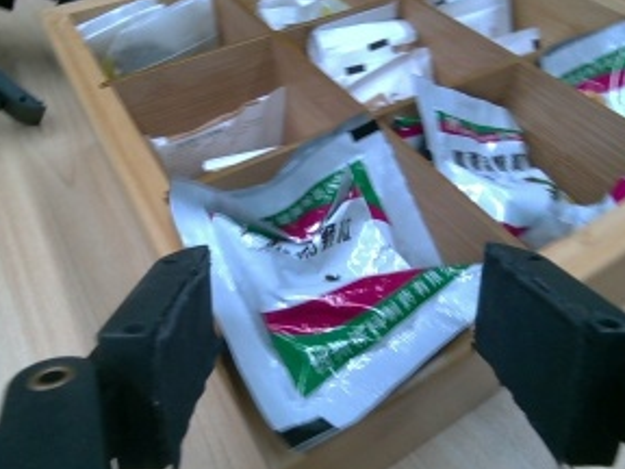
What's nearer the camera in this picture, the spot at pixel (604,150) or the white sachet at (324,233)?
=> The white sachet at (324,233).
How far does the spot at pixel (356,348) lie from the point of view of this shot?
=> 3.9 inches.
Give the depth of the spot at pixel (272,454) relative to the camera.
=> 3.6 inches.
